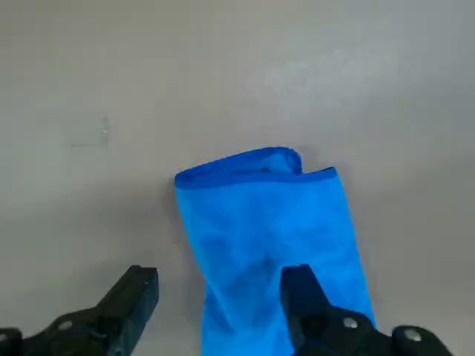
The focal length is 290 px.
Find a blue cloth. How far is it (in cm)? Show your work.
Location: (257, 215)
Endpoints: (200, 267), (353, 235)
Apparent span = √((353 − 200)² + (267 − 235)²) = 156 px
Real span ≈ 10.1 cm
Distance = focal length × real span ÷ apparent span = 290 × 10.1 ÷ 156 = 18.8 cm
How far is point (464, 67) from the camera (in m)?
0.201
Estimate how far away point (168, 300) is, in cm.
21.6
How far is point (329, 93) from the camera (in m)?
0.200
